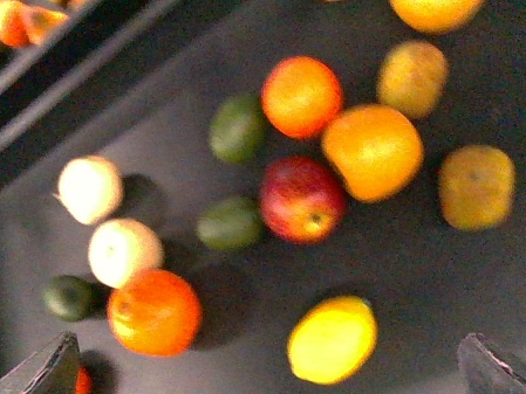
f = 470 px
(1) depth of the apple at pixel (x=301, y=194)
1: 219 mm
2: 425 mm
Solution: 2: 425 mm
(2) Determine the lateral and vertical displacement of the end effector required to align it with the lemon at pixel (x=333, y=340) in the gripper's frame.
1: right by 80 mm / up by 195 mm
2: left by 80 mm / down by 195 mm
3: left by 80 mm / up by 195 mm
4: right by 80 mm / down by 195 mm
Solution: 4: right by 80 mm / down by 195 mm
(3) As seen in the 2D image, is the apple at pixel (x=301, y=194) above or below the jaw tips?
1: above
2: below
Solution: 1: above
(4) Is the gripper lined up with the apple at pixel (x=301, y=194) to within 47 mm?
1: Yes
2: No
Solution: 2: No
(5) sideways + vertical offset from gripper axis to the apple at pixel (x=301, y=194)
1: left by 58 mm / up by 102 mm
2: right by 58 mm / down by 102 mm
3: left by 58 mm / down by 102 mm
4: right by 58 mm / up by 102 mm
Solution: 2: right by 58 mm / down by 102 mm
